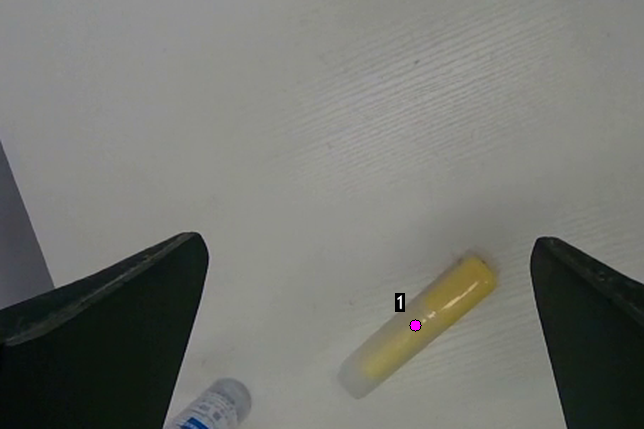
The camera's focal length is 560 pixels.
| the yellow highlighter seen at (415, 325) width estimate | 0.026 metres |
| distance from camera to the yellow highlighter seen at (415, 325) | 0.336 metres |
